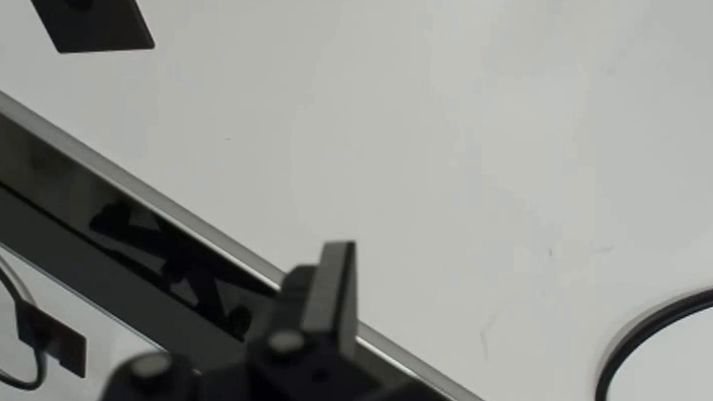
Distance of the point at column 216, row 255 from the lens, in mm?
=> 493
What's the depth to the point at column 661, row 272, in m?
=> 0.347
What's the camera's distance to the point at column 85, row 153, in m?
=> 0.496
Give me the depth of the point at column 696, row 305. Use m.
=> 0.346
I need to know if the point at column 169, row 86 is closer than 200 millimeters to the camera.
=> No
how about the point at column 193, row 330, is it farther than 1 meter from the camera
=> No
